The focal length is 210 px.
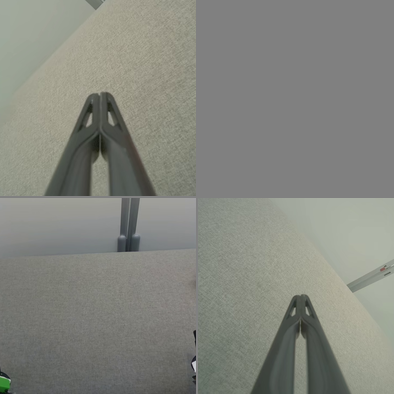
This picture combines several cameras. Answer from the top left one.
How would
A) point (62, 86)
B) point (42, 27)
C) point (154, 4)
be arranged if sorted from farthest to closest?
point (42, 27) > point (62, 86) > point (154, 4)

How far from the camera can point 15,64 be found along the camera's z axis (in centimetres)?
83.8

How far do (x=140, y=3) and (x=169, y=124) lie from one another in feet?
0.627

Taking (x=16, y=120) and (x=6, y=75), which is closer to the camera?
(x=16, y=120)

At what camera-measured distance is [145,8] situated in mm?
273

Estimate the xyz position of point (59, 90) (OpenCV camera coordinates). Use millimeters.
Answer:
(-63, -12, 342)

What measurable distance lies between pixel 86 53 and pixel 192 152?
22.4 cm

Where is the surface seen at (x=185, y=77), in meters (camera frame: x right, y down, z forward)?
(0.076, -0.017, 0.185)

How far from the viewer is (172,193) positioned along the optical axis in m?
0.159

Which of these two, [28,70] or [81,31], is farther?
[28,70]

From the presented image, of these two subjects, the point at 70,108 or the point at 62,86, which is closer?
the point at 70,108

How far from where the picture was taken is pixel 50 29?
75.4 cm

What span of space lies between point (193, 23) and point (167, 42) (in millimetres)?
29

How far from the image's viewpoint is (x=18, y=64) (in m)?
0.840

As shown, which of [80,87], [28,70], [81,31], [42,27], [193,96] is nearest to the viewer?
[193,96]

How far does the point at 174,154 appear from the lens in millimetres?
167

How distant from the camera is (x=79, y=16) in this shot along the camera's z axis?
73.4 centimetres

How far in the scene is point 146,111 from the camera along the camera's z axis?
0.199m

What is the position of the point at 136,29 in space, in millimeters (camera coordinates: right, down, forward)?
(49, -88, 265)

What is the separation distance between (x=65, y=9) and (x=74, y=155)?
72.6cm

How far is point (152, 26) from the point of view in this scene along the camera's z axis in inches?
9.65

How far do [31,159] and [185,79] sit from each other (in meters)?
0.237

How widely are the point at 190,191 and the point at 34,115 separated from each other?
0.280 meters
